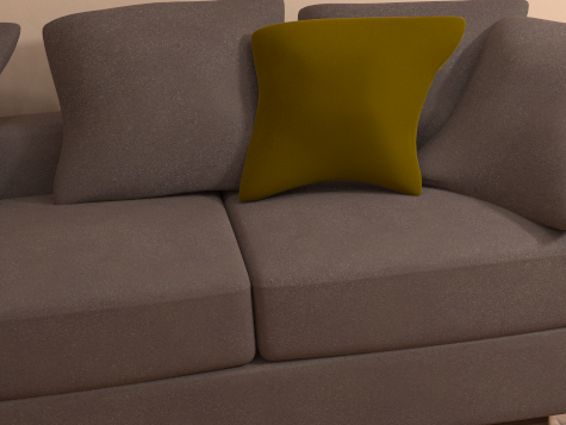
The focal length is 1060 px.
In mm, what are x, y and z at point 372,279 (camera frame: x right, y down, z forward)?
(219, 164, 2601)

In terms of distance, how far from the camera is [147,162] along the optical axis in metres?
3.16

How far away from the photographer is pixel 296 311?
260 centimetres

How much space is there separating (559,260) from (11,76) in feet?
6.83

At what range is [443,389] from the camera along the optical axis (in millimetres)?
2730

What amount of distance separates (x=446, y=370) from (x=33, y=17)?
6.45 ft

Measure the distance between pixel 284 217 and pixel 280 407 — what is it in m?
0.54

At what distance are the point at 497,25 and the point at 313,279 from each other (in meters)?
1.11

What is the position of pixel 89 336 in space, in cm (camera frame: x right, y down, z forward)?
(-46, 30, 253)

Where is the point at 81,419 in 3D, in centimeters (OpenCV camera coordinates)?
(-50, 51, 260)

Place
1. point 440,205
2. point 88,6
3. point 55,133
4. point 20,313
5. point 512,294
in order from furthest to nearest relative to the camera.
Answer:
point 88,6 → point 55,133 → point 440,205 → point 512,294 → point 20,313

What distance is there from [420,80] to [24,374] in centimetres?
136

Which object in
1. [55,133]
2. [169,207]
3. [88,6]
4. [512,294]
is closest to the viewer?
[512,294]

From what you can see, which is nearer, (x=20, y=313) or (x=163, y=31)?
(x=20, y=313)

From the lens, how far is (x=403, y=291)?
8.60 ft

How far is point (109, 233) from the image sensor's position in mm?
2842

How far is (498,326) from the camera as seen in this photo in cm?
269

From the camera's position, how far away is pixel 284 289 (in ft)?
8.47

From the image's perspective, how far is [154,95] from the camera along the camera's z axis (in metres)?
3.15

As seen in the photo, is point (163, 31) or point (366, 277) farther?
point (163, 31)

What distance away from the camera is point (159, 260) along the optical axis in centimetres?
267

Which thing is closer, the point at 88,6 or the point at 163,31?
the point at 163,31

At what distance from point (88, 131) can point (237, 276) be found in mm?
889
